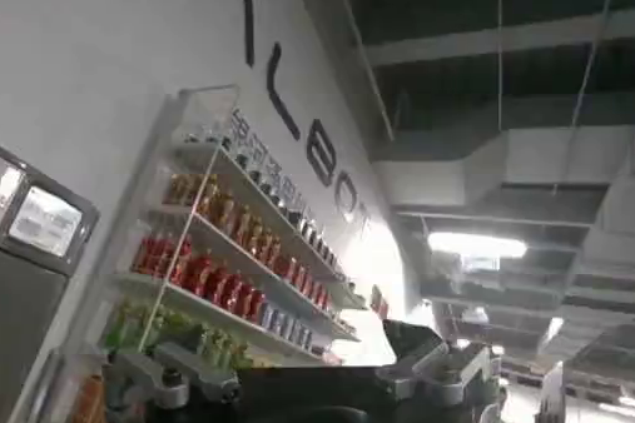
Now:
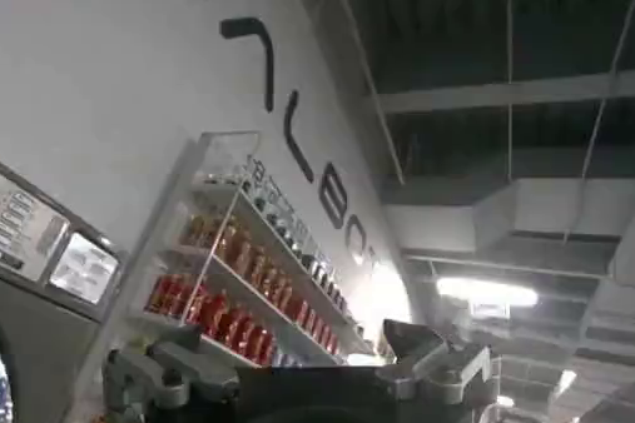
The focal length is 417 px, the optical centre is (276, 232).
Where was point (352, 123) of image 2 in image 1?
[339, 77]
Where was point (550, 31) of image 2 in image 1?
out of view
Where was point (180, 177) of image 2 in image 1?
[160, 136]
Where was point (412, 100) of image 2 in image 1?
[400, 51]
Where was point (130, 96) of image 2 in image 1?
[101, 53]
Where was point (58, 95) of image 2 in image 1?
[23, 53]
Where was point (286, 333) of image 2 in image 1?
[275, 290]
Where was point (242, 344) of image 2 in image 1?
[230, 302]
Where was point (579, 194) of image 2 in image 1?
[569, 143]
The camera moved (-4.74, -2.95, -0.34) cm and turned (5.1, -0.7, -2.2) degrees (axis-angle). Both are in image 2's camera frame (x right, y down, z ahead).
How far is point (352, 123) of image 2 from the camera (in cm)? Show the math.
Match in image 1: (339, 77)
Lens distortion: small
Corrected for the turn = (339, 77) rotated by (-5.1, 0.7, 2.2) degrees = (347, 120)
Shift in x = 347 - 352 = -5 px, too small to triangulate
Depth ≈ 402.5 cm
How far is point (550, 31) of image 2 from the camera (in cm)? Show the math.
Match in image 1: out of view, so can't triangulate
Depth ≈ 348.2 cm
